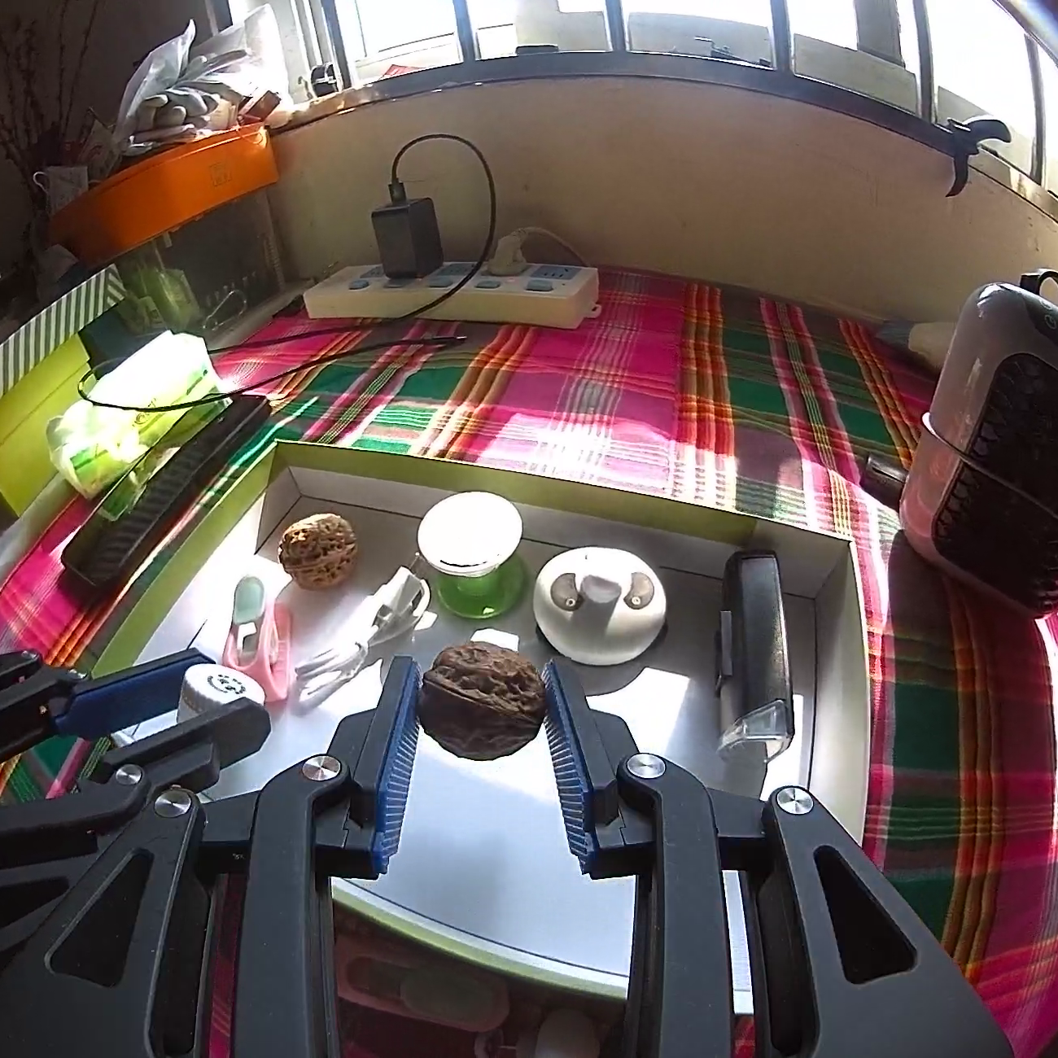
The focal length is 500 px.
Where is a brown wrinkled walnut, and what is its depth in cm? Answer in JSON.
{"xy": [482, 696], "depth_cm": 10.6}
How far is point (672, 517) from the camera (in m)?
0.161
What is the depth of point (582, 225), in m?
0.384
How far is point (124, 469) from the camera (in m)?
0.280
